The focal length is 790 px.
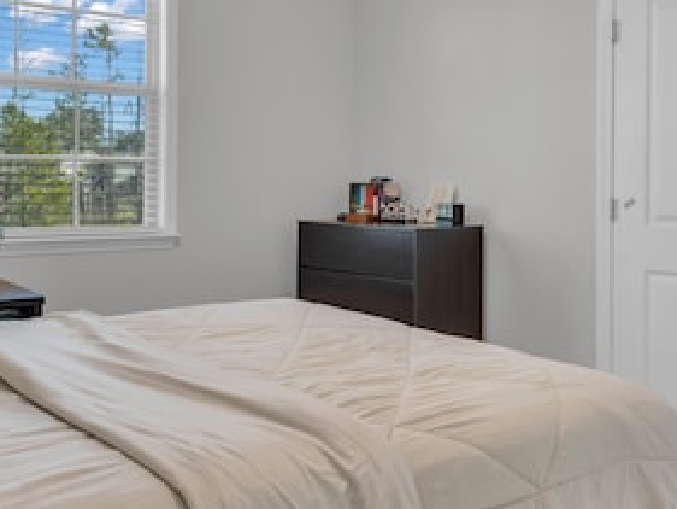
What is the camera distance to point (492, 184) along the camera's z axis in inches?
165

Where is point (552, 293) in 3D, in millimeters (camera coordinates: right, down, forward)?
(975, 172, 3981)

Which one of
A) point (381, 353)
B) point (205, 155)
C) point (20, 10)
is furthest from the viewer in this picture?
point (205, 155)

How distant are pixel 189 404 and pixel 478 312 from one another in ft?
9.38

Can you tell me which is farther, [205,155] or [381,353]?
[205,155]

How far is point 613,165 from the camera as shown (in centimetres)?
373

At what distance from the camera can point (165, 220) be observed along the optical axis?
13.4 ft

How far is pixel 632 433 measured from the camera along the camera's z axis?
1.82 meters

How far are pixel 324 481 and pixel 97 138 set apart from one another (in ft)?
9.70

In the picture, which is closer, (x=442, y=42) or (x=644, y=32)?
(x=644, y=32)

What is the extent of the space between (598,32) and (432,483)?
112 inches

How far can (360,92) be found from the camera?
4.82m

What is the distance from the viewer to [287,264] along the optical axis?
4602 millimetres

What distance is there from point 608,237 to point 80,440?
2.90 metres

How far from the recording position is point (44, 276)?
143 inches

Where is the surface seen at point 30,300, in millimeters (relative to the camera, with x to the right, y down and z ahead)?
(-1199, 181, 2949)

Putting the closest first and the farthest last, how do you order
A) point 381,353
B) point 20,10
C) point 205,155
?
point 381,353 < point 20,10 < point 205,155

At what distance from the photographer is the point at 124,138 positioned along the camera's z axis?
3949 millimetres

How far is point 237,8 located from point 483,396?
3.10m

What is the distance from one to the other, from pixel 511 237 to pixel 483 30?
3.50ft

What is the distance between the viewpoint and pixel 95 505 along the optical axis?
111 cm

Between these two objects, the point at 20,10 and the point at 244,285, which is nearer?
the point at 20,10

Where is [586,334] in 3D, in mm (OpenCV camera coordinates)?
(1090, 350, 3877)
